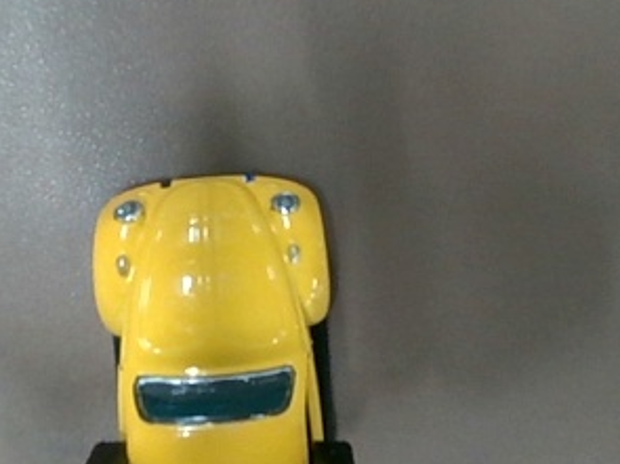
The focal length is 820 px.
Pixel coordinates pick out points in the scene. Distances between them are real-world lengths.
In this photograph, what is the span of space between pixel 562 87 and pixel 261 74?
0.065 m

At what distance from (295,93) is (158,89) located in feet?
0.095

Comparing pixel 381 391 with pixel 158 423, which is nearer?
pixel 158 423

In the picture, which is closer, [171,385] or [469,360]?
[171,385]

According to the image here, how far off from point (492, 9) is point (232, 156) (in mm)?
64

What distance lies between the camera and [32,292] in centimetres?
17.4

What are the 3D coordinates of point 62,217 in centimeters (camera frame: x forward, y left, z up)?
(17.1, 5.3, 0.3)

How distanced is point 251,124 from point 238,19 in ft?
0.073

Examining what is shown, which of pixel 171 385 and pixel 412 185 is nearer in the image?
pixel 171 385

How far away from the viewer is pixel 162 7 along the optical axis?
0.165 metres

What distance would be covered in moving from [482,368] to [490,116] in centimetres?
5.7

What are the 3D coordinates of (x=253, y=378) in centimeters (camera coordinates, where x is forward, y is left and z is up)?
(15.4, 1.1, -2.7)

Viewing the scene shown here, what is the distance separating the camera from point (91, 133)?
16.9 cm

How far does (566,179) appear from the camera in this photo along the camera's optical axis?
0.182m

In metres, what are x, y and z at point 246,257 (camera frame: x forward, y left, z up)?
(0.156, 0.012, -0.005)

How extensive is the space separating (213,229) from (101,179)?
32mm

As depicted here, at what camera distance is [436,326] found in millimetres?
185

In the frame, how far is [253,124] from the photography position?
0.172m

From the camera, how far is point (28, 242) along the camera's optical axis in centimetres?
17.2

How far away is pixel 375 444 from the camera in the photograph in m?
0.189

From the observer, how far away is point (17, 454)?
0.180 metres
